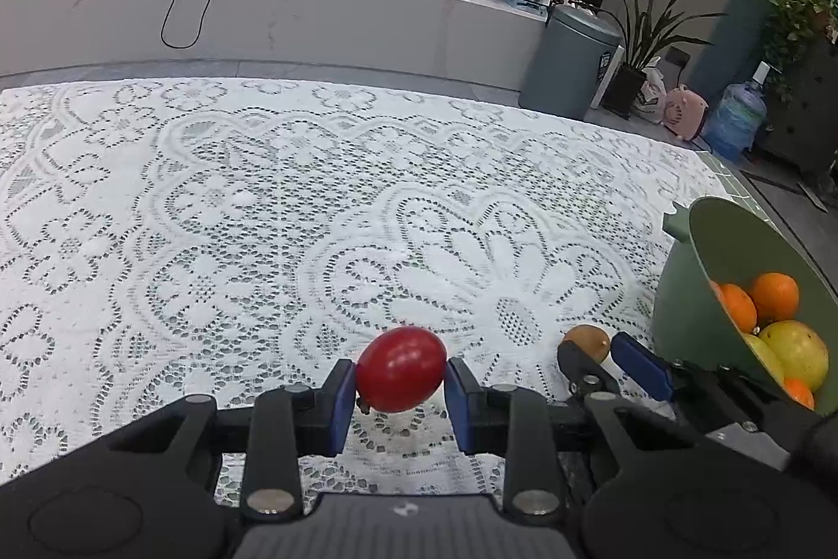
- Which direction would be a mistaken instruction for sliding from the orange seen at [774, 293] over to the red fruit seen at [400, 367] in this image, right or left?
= right
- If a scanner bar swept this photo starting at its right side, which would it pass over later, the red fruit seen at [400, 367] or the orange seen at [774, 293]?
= the red fruit
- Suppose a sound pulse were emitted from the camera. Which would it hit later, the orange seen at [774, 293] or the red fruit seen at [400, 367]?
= the orange
